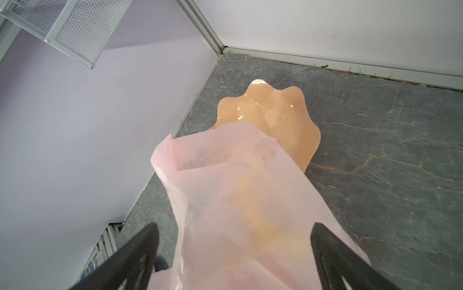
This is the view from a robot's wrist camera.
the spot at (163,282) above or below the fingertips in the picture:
below
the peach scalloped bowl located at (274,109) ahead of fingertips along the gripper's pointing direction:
29.1 cm
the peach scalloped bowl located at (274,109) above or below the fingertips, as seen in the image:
above
